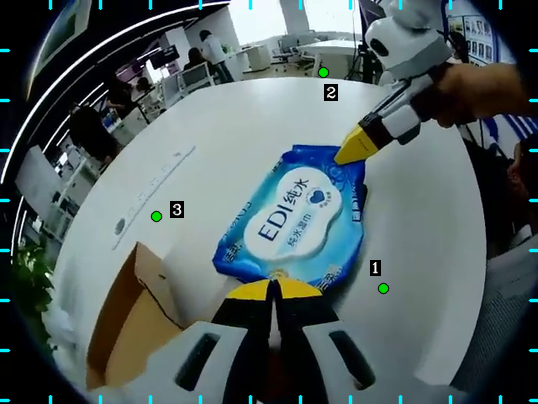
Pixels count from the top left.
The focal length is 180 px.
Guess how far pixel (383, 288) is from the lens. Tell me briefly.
Pixel (383, 288) sits 0.132 m from the camera.
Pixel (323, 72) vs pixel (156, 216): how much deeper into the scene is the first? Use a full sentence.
Along the optical axis, pixel (323, 72) lies beyond pixel (156, 216) by 1.898 m.
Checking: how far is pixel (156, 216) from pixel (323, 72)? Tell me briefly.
As the crow flies, pixel (156, 216) to pixel (323, 72) is 2.920 m.
